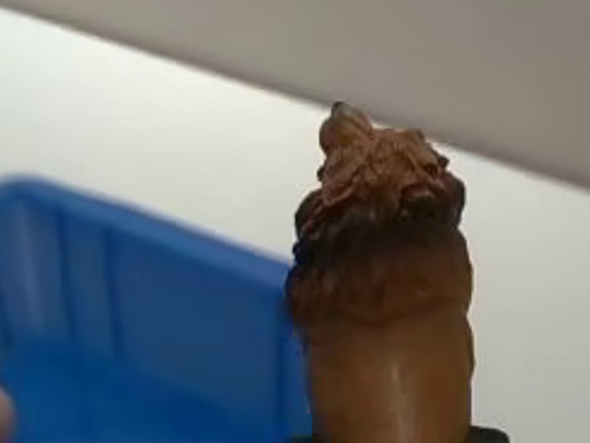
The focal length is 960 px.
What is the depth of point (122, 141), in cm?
54.3
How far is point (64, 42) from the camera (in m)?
0.634
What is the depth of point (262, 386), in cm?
35.5
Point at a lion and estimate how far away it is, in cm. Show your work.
Pixel: (376, 342)
Edges: (308, 382), (470, 382)
Size in the image = 470 - 308 = 162 px
True size ≈ 2.8 cm
Distance from the camera = focal length · true size / size in the image = 960 · 2.8 / 162 = 16.6 cm
